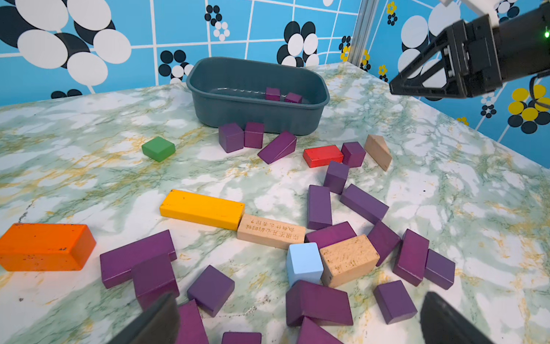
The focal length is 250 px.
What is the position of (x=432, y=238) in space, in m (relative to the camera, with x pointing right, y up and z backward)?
(0.210, -0.082, -0.314)

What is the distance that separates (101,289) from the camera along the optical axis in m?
0.241

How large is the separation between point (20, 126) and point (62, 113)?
2.04 inches

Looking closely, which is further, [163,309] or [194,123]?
[194,123]

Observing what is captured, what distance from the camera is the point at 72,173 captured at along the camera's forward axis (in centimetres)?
33.7

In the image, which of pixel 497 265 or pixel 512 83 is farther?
pixel 512 83

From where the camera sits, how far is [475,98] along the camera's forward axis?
0.595m

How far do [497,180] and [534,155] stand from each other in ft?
0.764

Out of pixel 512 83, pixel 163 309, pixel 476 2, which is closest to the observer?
pixel 163 309

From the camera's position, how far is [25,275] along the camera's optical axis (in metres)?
0.245

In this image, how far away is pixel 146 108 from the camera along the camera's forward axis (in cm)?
46.7

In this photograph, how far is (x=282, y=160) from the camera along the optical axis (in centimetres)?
40.3

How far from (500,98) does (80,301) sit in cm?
83.0

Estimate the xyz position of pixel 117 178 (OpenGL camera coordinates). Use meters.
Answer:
(-0.202, -0.007, -0.339)

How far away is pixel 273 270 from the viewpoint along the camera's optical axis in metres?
0.267

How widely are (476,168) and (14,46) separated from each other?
79.4 centimetres

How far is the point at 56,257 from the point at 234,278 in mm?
155

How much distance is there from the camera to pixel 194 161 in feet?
1.241

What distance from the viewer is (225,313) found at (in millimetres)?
235

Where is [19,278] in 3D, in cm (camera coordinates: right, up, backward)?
(-22.4, -8.8, -24.2)

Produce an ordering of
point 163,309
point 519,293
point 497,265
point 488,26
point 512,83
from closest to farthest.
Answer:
point 163,309 → point 488,26 → point 519,293 → point 497,265 → point 512,83

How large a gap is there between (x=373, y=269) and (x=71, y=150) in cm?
42.1

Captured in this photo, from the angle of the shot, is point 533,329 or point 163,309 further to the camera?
point 533,329
